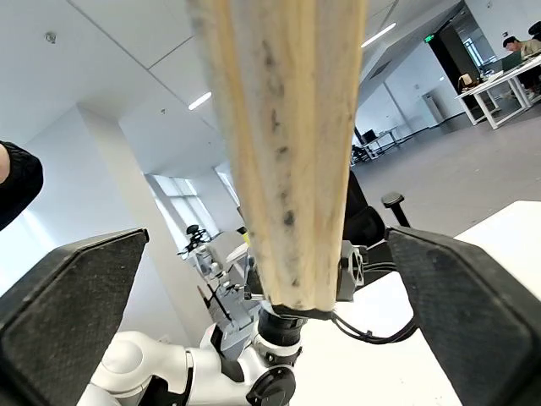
Operator: Find the depth of the spot at (206, 367).
a) 8 in
b) 4 in
c) 11 in
d) 6 in
Robot: c) 11 in
Operator: The leg located at (287, 127) is less than 6.7 in from camera, true?
a) No
b) Yes
Robot: b) Yes
Operator: From where this photo was taken, how far away is the spot at (410, 232)?
a) 3 in
b) 7 in
c) 5 in
d) 11 in
Robot: a) 3 in
Operator: How far does the leg located at (287, 127) sit from the spot at (101, 325)?
a) 6 in
b) 13 in
c) 3 in
Robot: c) 3 in
Operator: How far are the spot at (399, 253) and the spot at (97, 315) from each other?
a) 2 in
b) 1 in
c) 4 in
Robot: c) 4 in
Operator: How far back from the lens is the spot at (97, 315)?
a) 3 in
b) 6 in
Robot: a) 3 in
Operator: Give me the depth of the spot at (480, 272).
a) 12 in
b) 4 in
c) 7 in
d) 2 in
Robot: d) 2 in
